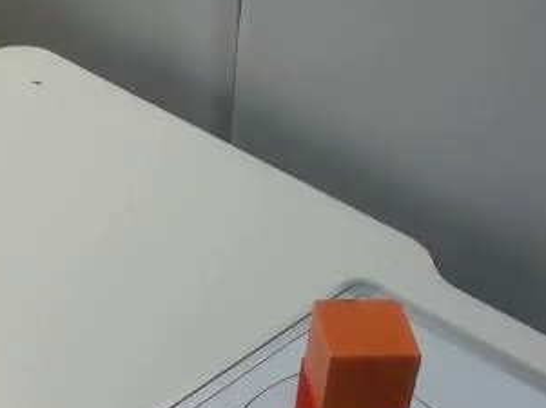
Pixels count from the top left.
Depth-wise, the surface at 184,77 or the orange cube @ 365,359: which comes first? The orange cube @ 365,359.
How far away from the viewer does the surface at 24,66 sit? 1.065 m.
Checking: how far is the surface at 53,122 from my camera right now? 0.977 m.
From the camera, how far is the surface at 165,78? 1.079 m.
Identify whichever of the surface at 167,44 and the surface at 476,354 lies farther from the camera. The surface at 167,44.
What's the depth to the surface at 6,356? 0.705 m.
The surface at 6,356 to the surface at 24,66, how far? 0.433 m.
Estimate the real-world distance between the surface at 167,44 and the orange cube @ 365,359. 0.558 m.
